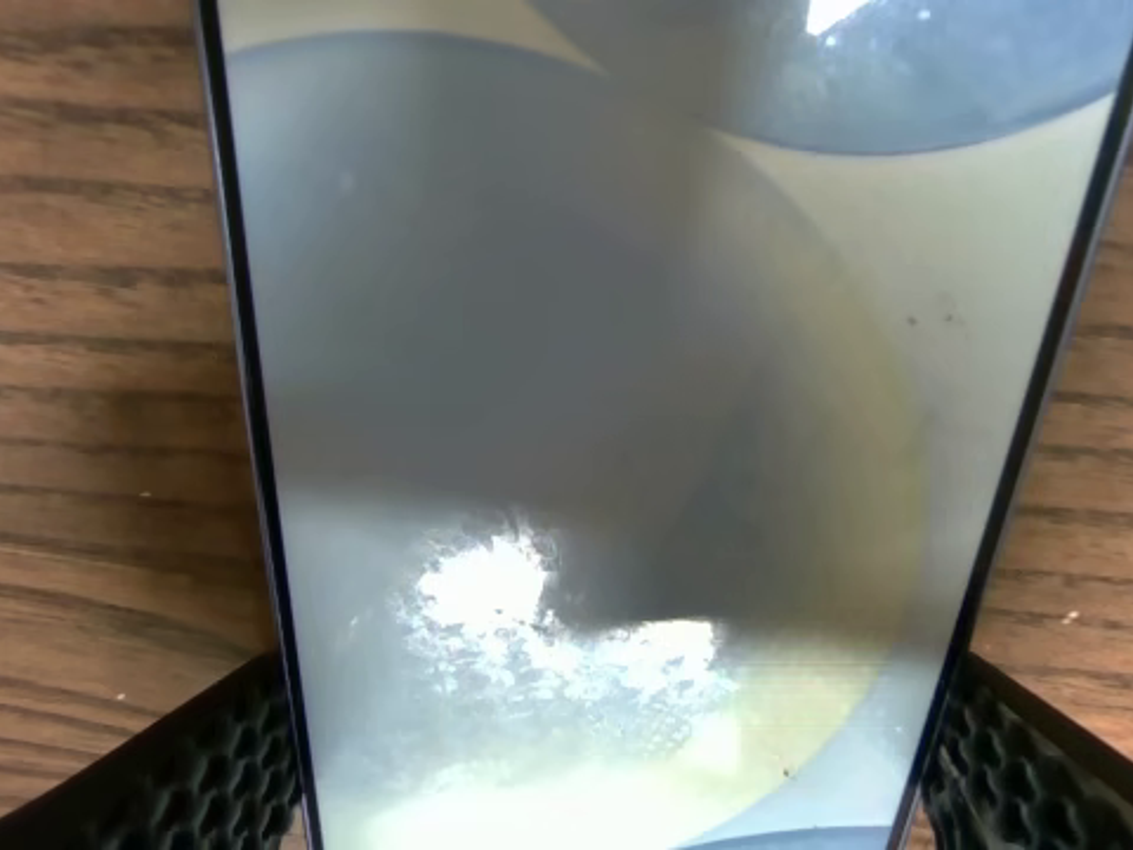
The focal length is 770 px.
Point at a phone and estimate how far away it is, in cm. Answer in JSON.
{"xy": [662, 244], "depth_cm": 6.4}
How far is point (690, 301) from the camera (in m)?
0.066
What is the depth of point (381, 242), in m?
0.065
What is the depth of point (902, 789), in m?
0.090
